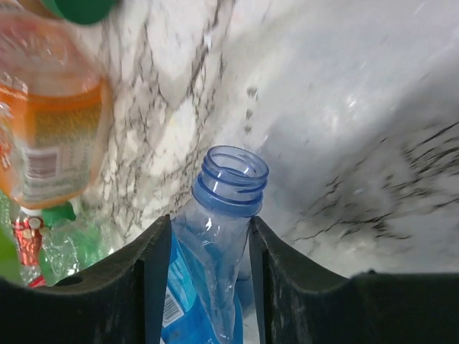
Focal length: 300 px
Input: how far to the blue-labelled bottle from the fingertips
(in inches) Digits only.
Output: 2.5
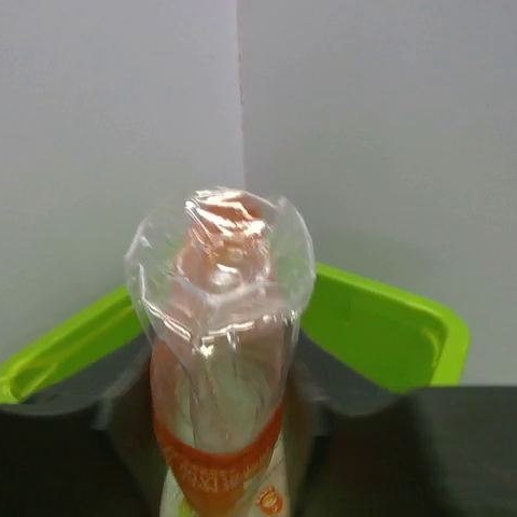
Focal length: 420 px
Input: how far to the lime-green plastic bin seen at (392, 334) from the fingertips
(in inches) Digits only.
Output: 11.8
